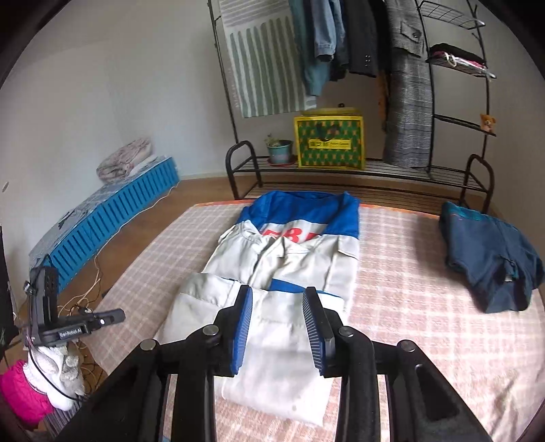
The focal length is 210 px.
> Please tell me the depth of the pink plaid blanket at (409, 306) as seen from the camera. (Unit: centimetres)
~29 cm
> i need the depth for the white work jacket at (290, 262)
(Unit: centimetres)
~38 cm
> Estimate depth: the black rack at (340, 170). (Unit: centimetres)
~97 cm
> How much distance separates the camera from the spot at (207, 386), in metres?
~0.05 m
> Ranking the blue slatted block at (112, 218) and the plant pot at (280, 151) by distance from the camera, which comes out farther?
the blue slatted block
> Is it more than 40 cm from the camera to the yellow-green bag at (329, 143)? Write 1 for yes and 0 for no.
1
